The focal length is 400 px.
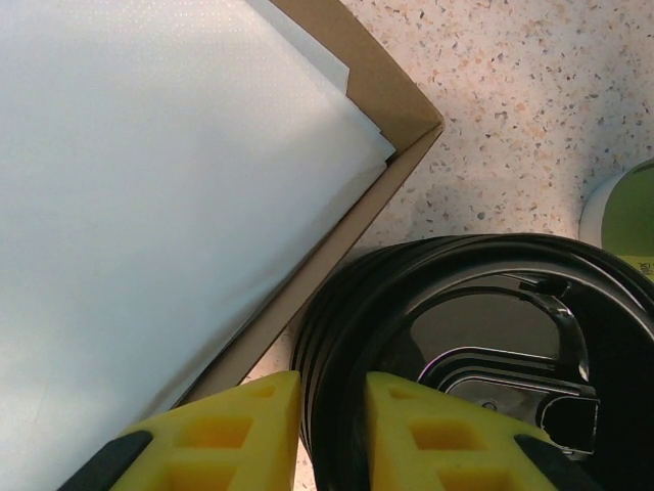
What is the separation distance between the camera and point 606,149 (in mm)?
173

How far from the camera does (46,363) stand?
0.383ft

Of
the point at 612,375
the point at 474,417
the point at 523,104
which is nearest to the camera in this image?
the point at 474,417

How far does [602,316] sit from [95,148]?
0.149 metres

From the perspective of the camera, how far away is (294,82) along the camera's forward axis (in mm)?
126

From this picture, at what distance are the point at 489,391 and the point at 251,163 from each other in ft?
0.315

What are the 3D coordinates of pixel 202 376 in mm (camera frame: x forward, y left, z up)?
(125, 39, -42)

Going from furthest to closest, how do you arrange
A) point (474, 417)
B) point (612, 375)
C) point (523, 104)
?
point (523, 104)
point (612, 375)
point (474, 417)

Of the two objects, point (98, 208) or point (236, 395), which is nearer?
point (236, 395)

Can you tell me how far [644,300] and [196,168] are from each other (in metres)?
0.124

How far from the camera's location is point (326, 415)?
0.289 feet

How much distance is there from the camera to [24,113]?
117mm

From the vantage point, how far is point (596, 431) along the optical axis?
107 mm

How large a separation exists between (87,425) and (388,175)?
11.7 cm

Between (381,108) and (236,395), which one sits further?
(381,108)

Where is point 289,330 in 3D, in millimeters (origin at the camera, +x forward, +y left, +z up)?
(148, 14, -32)

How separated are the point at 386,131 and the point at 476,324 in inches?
2.53

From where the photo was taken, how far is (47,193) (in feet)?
0.388

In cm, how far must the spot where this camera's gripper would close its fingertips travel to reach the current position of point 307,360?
2.0

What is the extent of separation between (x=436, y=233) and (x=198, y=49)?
0.355 ft

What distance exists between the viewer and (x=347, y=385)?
8.7cm

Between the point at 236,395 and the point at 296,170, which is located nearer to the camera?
the point at 236,395

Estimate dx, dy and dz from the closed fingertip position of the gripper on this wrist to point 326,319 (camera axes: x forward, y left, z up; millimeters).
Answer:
(17, 1, 14)

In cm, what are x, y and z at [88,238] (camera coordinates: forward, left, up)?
(12.0, 7.2, 0.2)

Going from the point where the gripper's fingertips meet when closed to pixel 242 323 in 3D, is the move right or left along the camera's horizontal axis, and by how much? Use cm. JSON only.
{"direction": "left", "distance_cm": 2.8}

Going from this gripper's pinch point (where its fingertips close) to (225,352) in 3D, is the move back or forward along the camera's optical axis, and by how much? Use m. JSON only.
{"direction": "forward", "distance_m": 0.033}

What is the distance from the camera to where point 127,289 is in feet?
0.397
